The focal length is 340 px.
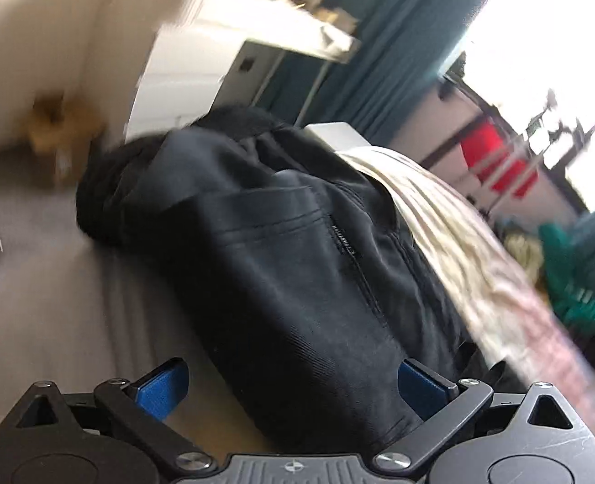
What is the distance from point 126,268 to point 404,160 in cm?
59.9

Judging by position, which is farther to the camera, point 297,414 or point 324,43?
point 324,43

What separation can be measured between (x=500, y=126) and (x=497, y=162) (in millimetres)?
161

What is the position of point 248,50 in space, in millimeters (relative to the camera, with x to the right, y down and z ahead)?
(-258, -1033, 1615)

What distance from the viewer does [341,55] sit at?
1.538 m

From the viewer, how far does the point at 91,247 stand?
0.234 m

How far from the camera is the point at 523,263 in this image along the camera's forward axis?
1333 millimetres

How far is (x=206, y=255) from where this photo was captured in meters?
0.159

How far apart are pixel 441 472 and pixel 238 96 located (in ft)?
6.753

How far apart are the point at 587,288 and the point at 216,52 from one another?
2.004 meters

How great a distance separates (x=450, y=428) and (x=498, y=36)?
7.137 feet

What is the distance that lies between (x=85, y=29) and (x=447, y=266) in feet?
4.323

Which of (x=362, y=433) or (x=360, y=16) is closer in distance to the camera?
(x=362, y=433)

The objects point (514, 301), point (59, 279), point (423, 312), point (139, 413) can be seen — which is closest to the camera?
point (139, 413)

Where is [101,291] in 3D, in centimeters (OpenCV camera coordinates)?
(-13.8, 3.1, 20.9)

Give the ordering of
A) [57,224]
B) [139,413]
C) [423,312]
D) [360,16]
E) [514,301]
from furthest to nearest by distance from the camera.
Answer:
[360,16] > [57,224] > [514,301] > [423,312] > [139,413]

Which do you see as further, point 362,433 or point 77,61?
point 77,61

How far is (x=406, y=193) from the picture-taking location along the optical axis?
0.560 meters

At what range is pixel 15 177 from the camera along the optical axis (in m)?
0.896

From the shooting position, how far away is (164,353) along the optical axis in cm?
19.8

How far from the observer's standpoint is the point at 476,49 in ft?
5.072

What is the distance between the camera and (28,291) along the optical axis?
184 mm

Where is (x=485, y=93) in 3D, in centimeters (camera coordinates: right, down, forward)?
(107.3, -88.9, 162.2)
